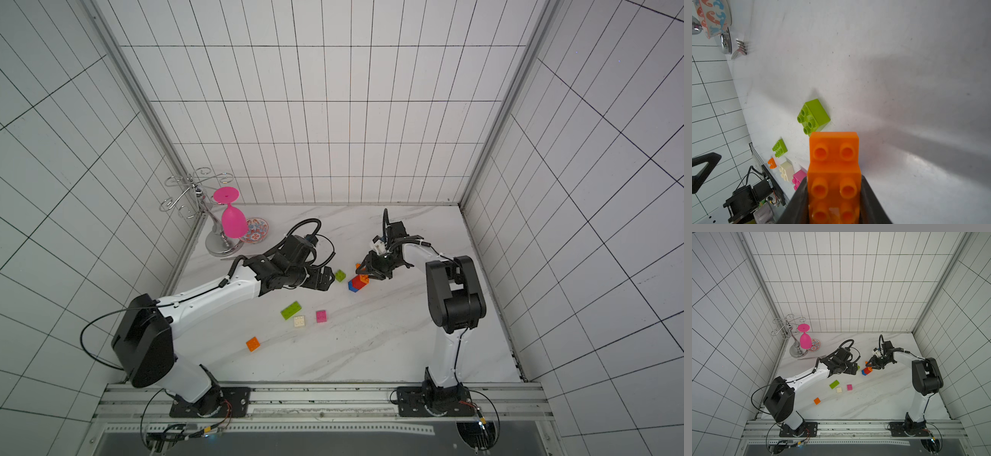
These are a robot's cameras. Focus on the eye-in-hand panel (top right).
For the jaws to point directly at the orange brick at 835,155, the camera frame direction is up.
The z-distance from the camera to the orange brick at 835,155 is 8 cm.
